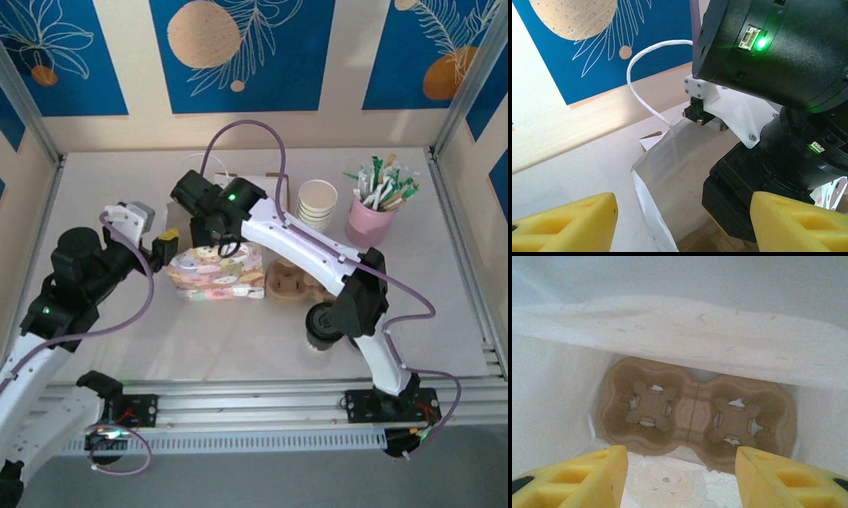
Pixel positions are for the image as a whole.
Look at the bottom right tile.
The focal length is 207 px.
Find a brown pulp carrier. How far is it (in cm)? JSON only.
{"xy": [693, 414], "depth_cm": 22.6}
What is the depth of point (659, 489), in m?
0.248
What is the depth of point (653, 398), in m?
0.276
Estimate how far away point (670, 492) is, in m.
0.247
